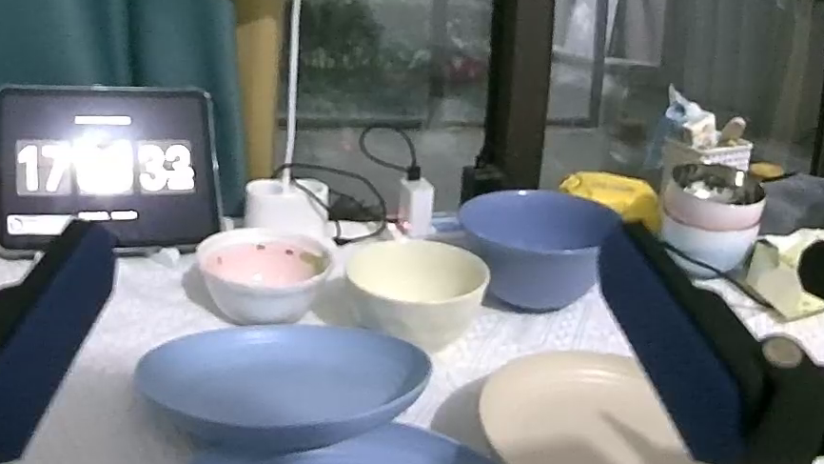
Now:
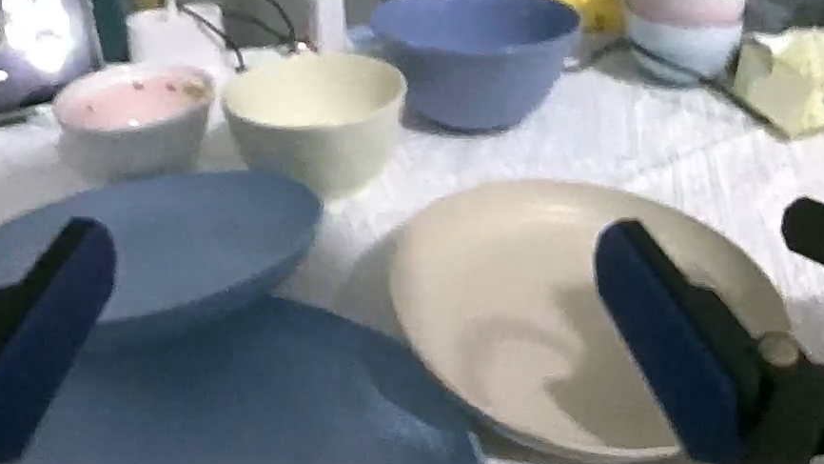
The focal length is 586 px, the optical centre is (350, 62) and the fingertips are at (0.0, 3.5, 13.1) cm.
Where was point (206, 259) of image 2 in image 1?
[332, 392]
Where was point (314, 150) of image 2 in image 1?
[415, 318]
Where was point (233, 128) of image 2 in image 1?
[352, 294]
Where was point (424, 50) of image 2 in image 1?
[501, 246]
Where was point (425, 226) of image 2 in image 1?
[501, 377]
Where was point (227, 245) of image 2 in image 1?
[347, 381]
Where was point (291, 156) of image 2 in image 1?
[397, 322]
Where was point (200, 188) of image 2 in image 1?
[319, 336]
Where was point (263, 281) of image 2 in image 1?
[388, 411]
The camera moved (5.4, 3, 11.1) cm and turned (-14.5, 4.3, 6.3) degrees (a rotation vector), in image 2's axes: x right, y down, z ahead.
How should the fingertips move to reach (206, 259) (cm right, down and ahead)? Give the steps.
In image 1: (332, 392)
Lens distortion: too large to triangulate
Estimated depth ≈ 29.4 cm
Right of the camera ≈ -7.7 cm
Down from the camera ≈ 10.5 cm
From the fingertips = (right, down, depth) - fingertips = (-7.7, 10.5, 29.4) - (0.0, 3.5, 13.1) = (-7.7, 7.0, 16.3) cm
Would closing now pinch that exact spot? no
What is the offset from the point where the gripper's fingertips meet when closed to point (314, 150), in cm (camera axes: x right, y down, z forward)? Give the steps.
In image 1: (415, 318)
Lens distortion: too large to triangulate
Estimated depth ≈ 33.1 cm
Right of the camera = (x - centre x) × depth / focal length = (314 - 350) × 33.1 / 586 = -2.0 cm
Down from the camera = (y - centre y) × depth / focal length = (150 - 62) × 33.1 / 586 = 5.0 cm
From the fingertips = (right, down, depth) - fingertips = (-2.0, 5.0, 33.1) - (0.0, 3.5, 13.1) = (-2.0, 1.5, 20.0) cm
Would closing now pinch that exact spot? no
